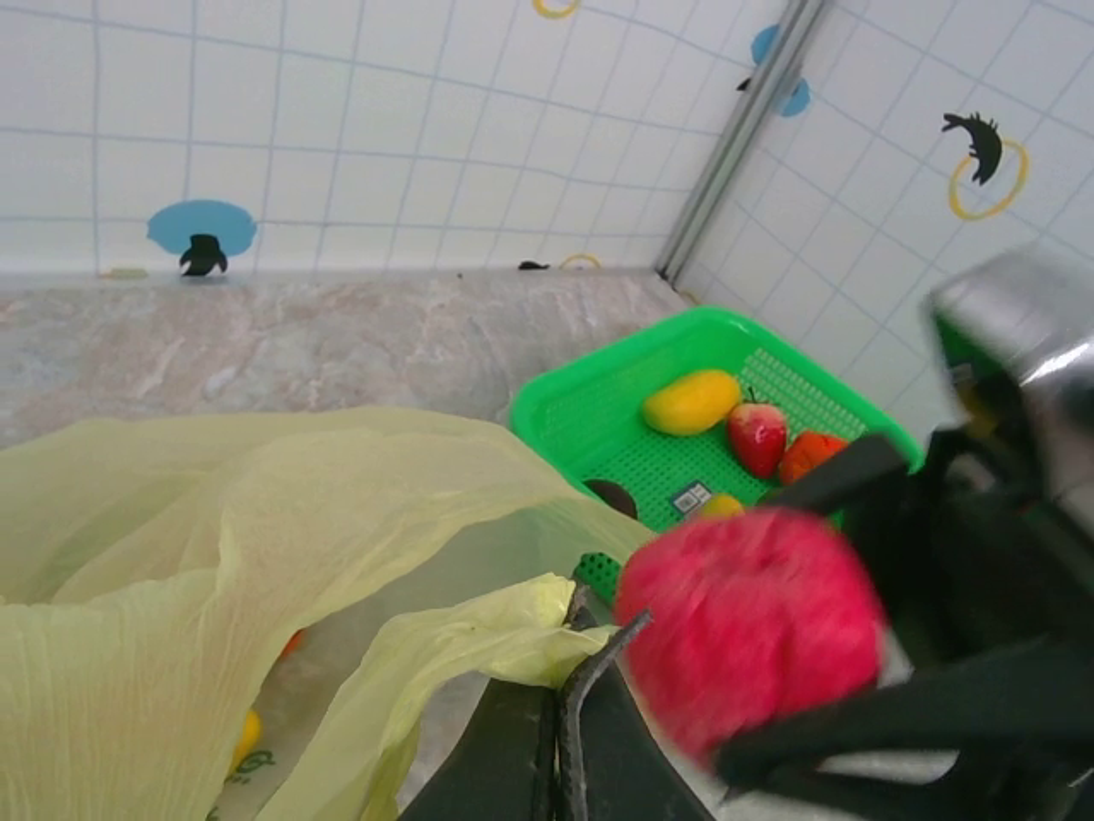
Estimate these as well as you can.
1. What's the overall length of the red fruit at (758,423), in centimeters? Reply in plain English.
It's 7.2 cm long.
2. Tell me which of the green plastic basket at (578,411) and the yellow fruit at (686,409) sits nearer to the lens. Reply in plain English.
The green plastic basket is closest.
3. How wide should I open the fingers to get around the yellow fruit at (686,409), in centimeters? Reply in plain English.
About 5.4 cm.
4. In the actual world, the red fruit at (758,423) is how far from the green plastic basket at (578,411), in centimeters? Reply in plain English.
Best guess: 21.0 cm.
5. open gripper how much for the red fruit at (758,423), in centimeters? Reply in plain English.
My estimate is 5.1 cm.
